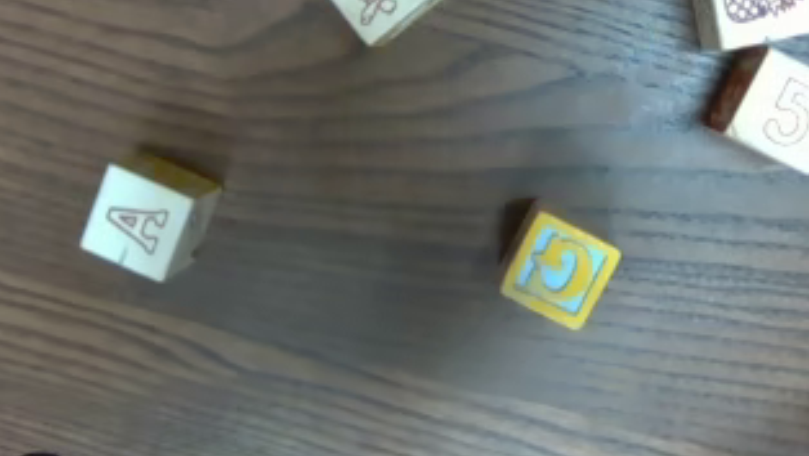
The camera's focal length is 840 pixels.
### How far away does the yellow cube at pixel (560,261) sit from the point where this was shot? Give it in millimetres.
265

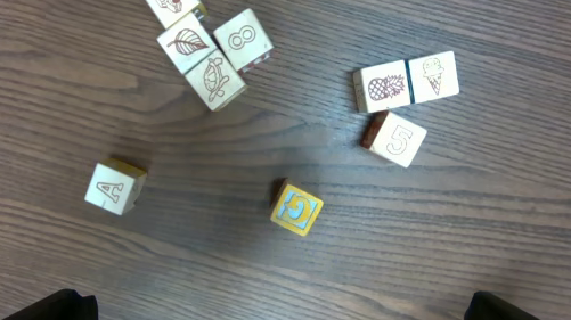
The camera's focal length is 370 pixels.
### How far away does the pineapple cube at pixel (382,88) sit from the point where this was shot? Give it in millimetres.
249

